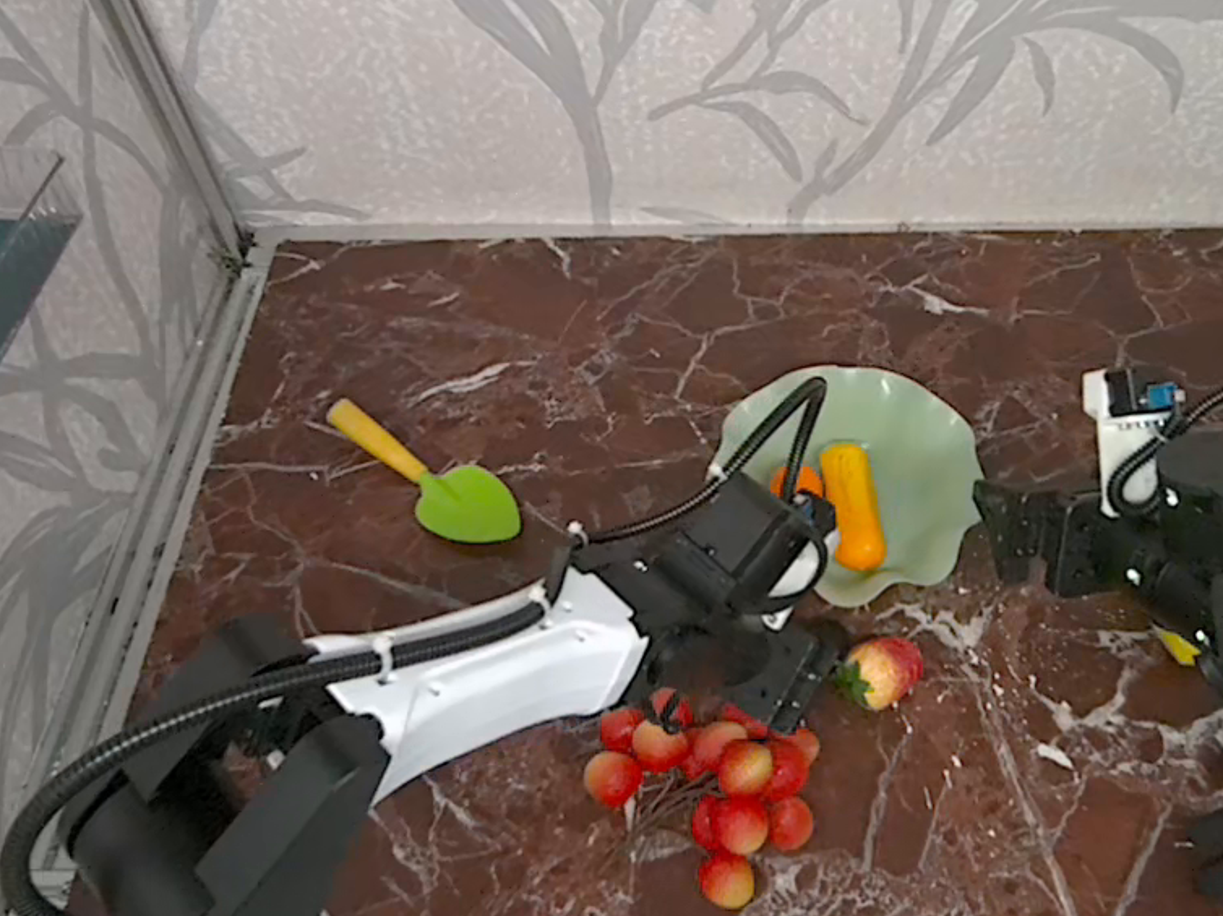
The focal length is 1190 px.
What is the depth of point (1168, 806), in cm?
87.4
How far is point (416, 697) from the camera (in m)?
0.499
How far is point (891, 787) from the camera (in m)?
0.882
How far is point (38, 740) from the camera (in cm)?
95.3
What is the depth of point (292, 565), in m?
0.997
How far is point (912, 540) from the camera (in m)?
0.999
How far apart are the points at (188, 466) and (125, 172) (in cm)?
27.4
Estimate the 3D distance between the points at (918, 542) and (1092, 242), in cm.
42.8
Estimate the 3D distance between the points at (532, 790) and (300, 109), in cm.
67.6
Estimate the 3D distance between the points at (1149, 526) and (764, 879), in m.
0.370
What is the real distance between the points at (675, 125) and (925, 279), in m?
0.294
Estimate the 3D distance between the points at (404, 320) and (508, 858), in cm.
53.0
